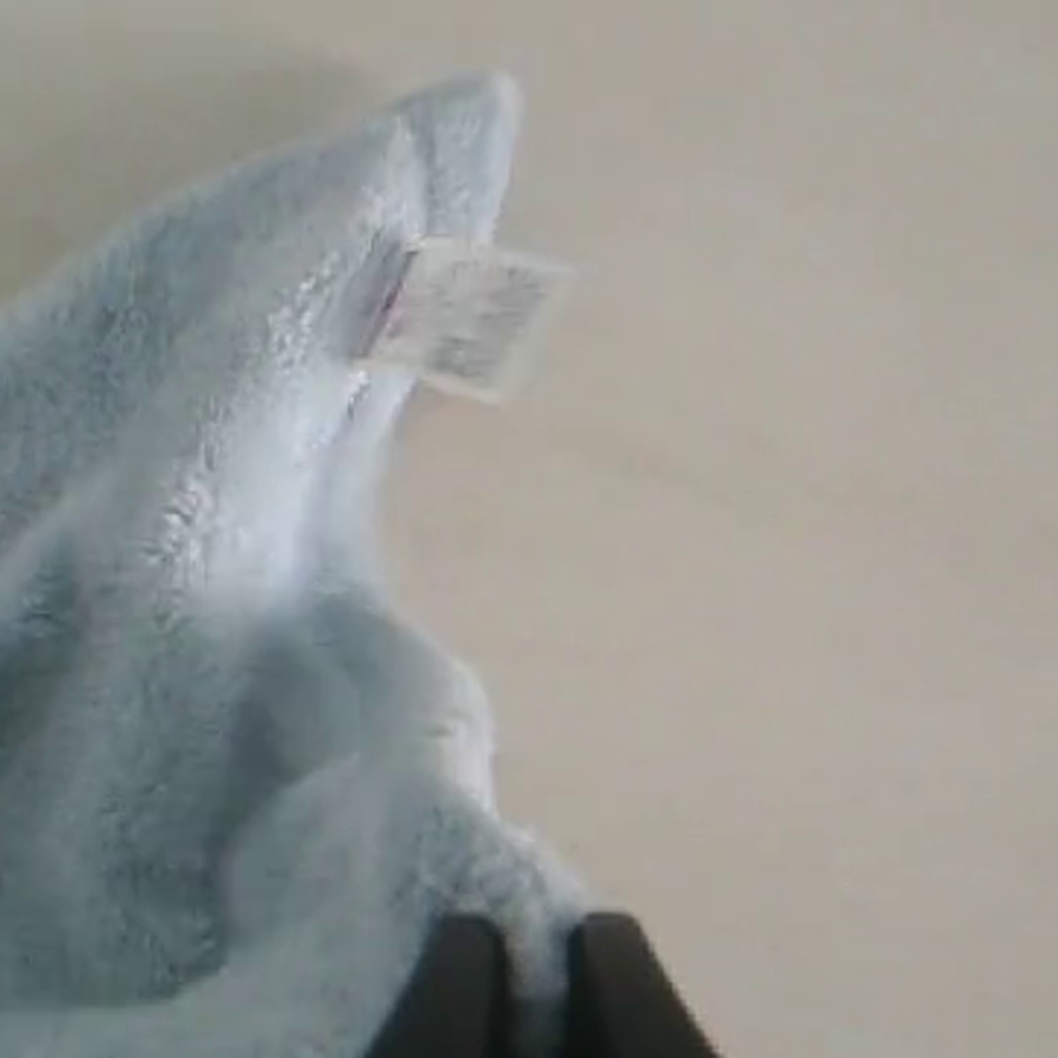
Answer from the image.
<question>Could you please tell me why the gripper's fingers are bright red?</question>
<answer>The gripper's fingers are actually black, not bright red.</answer>
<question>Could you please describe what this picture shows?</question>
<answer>A dark two-fingered gripper is at the edge of a rumpled, soft grey-blue cloth with a small label, lying on a plain beige surface.</answer>
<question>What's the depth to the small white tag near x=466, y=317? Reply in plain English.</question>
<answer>I'd estimate 333 millimetres.</answer>
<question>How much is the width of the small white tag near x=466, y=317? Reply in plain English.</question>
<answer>34 millimetres wide.</answer>
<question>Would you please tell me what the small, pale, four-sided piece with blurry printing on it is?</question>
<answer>It appears to be a label sewn to the edge of the fabric.</answer>
